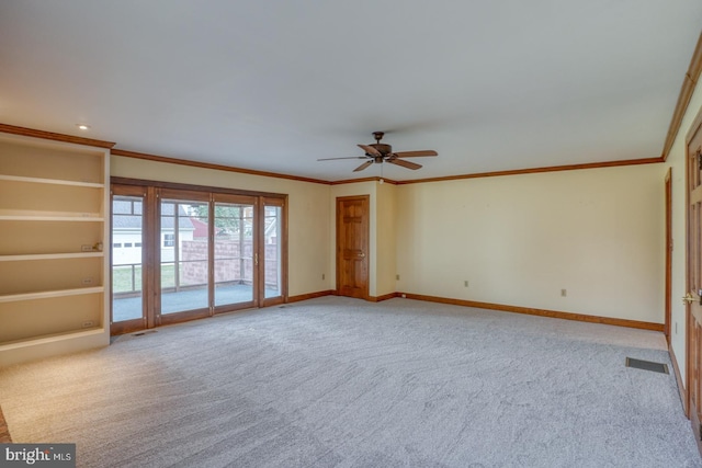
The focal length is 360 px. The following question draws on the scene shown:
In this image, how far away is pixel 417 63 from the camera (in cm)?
240

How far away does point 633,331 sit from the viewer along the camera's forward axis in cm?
511

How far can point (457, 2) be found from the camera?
5.82 ft

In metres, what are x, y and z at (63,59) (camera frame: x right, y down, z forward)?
(-1.90, -1.15, 2.38)

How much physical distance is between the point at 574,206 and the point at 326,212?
466cm

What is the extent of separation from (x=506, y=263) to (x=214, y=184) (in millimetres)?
5240

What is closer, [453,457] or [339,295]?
[453,457]

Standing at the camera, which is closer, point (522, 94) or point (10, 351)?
point (522, 94)

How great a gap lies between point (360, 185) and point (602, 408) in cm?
553

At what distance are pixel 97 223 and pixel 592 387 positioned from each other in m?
5.88

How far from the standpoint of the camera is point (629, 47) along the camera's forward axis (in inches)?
85.8

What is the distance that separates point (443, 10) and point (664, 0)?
1046mm

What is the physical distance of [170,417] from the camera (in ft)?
9.12

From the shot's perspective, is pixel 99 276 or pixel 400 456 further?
pixel 99 276

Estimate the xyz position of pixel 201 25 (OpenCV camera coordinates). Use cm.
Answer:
(-82, -114, 198)

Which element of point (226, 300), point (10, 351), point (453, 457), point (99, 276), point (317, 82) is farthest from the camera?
point (226, 300)

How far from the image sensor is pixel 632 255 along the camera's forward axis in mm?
5348

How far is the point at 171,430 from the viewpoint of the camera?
2.60 meters

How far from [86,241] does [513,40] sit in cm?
516

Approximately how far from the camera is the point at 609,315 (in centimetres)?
552

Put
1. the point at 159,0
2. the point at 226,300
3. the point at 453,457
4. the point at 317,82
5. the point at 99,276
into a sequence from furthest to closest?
the point at 226,300, the point at 99,276, the point at 317,82, the point at 453,457, the point at 159,0

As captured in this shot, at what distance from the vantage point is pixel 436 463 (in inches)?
88.0

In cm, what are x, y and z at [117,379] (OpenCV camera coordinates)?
(-223, 140, 346)
